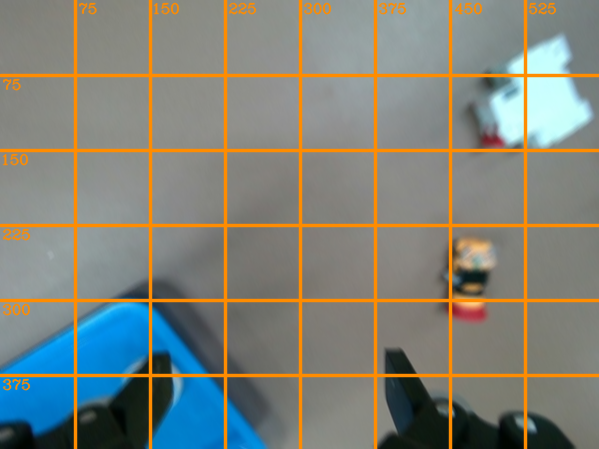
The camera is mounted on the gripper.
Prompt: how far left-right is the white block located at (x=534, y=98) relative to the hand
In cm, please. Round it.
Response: It comes to 20 cm right.

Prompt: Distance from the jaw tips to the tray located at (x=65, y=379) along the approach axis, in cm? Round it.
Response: 24 cm forward.

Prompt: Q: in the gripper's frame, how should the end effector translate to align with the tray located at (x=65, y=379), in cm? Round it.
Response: Needs 26 cm left and 15 cm down to point at the tray located at (x=65, y=379).

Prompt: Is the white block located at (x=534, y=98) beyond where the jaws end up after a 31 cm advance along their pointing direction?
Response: nope

